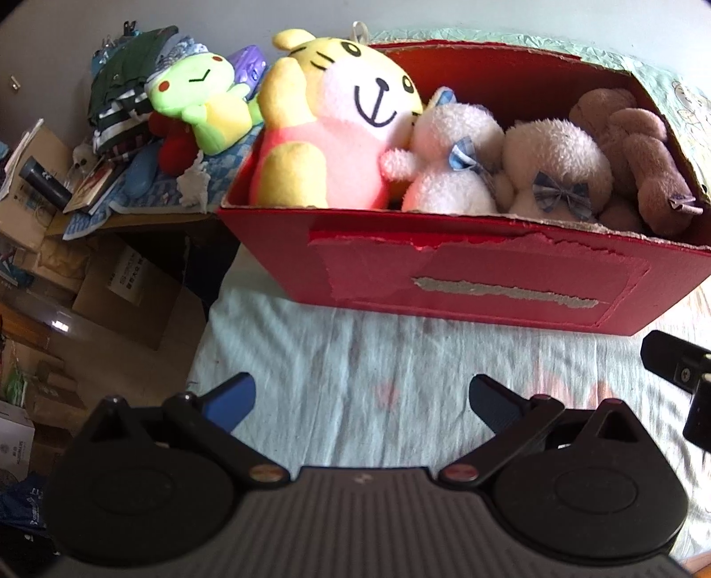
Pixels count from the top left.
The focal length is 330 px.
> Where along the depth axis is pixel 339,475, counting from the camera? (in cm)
About 5.9 cm.
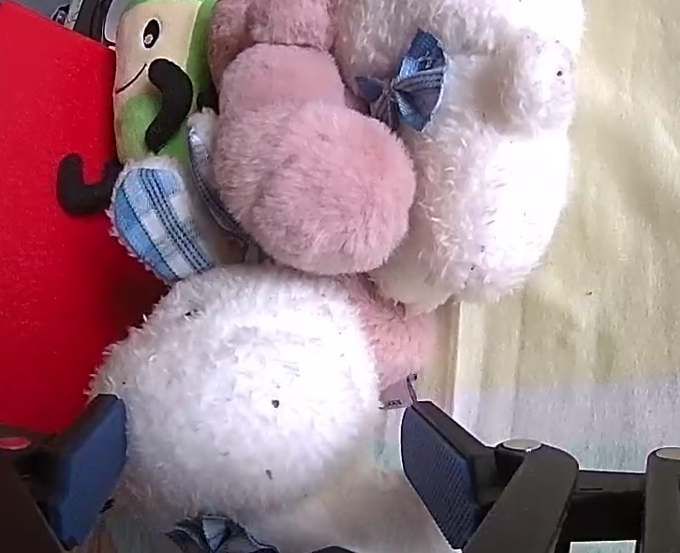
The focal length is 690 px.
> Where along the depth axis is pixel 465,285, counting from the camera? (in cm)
About 16.8 cm.
